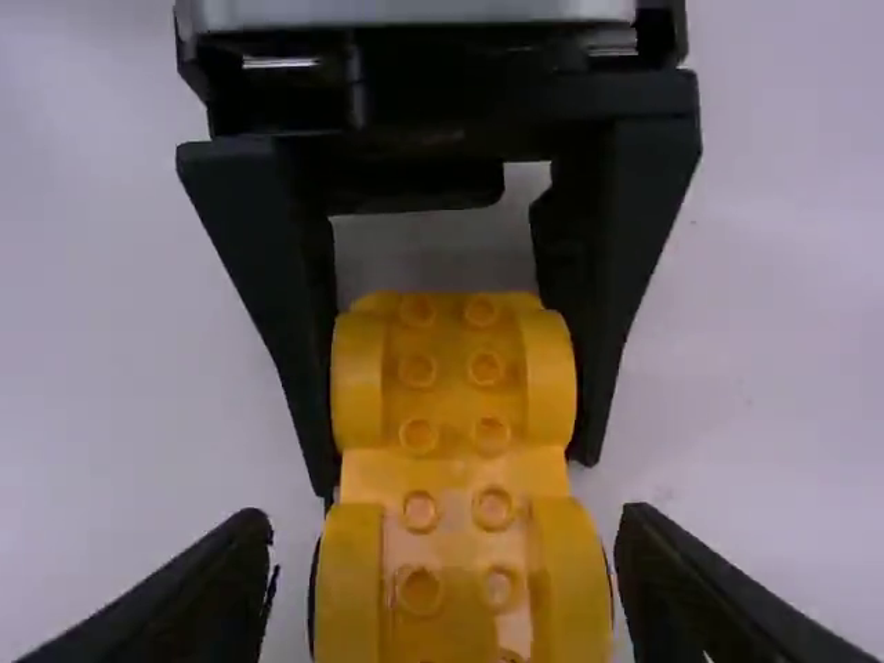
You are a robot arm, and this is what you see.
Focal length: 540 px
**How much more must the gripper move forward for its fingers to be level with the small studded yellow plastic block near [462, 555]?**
1.1 centimeters along the approach axis.

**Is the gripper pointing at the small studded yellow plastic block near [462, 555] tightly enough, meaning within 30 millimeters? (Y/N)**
Y

